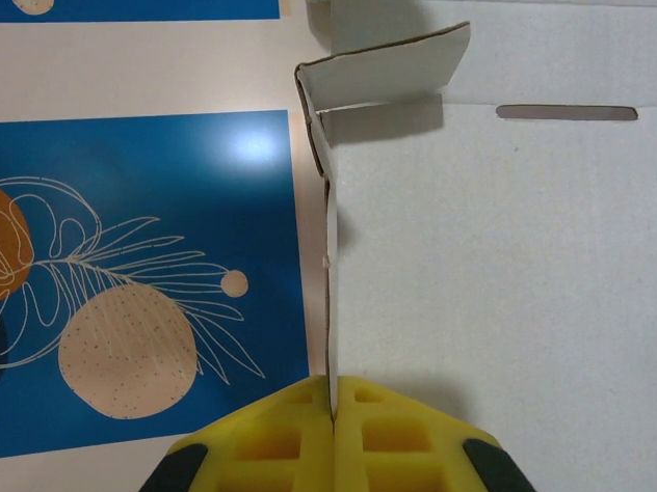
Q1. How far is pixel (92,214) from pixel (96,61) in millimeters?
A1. 199

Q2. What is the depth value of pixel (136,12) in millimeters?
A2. 533

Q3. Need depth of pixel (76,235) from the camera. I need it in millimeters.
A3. 520

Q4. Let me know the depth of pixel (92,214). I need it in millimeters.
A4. 523

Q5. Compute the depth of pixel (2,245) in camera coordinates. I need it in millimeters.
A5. 511

